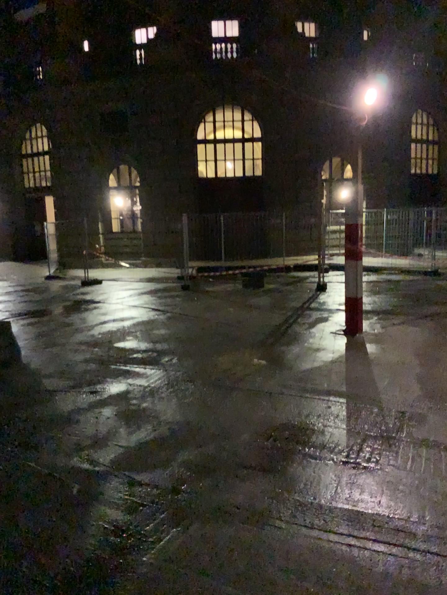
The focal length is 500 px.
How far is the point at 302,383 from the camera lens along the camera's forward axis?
461 cm

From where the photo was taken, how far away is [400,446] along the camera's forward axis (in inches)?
129

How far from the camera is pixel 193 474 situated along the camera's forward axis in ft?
9.70

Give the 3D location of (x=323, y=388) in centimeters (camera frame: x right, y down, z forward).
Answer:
(91, 88, 447)

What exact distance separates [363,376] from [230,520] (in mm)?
2664

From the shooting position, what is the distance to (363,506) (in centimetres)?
257

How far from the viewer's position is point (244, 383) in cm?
466

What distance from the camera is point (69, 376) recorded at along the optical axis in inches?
195

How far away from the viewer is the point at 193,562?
2152 millimetres

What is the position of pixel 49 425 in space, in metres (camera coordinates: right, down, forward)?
(-1.31, 1.01, 3.74)

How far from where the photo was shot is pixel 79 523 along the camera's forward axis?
8.06 feet

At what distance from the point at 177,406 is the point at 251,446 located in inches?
38.1

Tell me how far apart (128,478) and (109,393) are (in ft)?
5.37

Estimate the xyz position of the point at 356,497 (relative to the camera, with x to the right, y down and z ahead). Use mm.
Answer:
(715, 1107, 2658)

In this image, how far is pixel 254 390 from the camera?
447 centimetres

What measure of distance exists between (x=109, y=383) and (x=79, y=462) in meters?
1.61

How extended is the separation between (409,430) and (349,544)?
4.84ft
